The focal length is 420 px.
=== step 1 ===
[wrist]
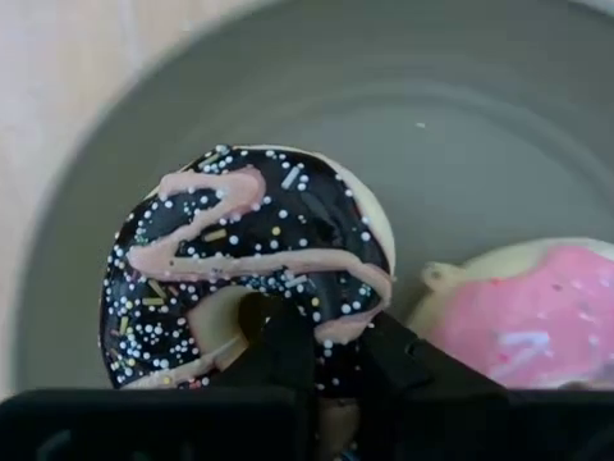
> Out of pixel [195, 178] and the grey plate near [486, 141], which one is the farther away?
The grey plate near [486, 141].
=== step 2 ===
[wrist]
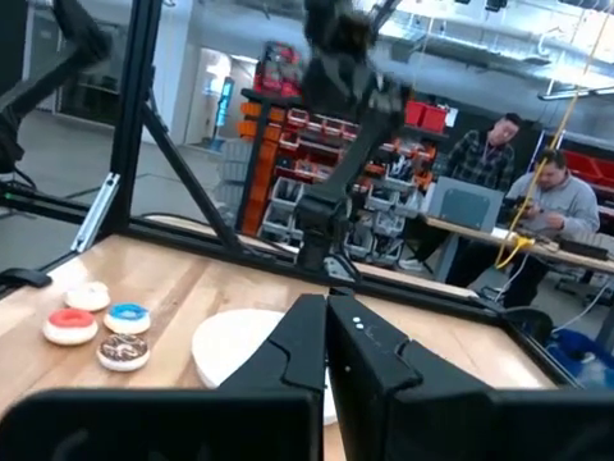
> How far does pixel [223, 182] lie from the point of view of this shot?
250.0 centimeters.
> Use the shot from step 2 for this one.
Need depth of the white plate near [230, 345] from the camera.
45.6 centimeters.
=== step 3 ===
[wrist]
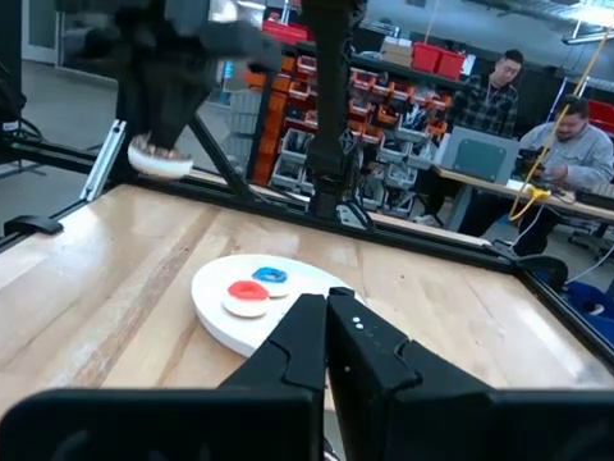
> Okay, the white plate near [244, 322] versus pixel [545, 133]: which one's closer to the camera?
The white plate near [244, 322].
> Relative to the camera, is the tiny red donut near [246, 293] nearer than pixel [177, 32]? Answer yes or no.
No.
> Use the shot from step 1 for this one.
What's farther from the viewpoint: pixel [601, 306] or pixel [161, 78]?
Pixel [161, 78].
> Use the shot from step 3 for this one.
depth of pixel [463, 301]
59.6 centimeters.
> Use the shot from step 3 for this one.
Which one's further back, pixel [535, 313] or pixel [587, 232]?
Pixel [587, 232].
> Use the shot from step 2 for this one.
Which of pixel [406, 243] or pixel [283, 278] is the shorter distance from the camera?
Pixel [283, 278].
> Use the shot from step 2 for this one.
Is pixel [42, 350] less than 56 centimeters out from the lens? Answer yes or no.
Yes.
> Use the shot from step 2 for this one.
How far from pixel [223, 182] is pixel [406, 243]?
112.5 centimeters.
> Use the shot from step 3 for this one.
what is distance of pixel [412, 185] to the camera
212.3 centimeters.
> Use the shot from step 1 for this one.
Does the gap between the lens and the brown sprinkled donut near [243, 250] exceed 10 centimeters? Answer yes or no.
No.
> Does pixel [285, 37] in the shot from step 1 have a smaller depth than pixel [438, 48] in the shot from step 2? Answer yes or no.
Yes.
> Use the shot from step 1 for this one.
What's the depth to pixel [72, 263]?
12.4 centimeters.
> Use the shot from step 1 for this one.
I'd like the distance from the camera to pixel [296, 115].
11.6 centimeters.
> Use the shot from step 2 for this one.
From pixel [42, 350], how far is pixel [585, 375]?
242.5 centimeters.
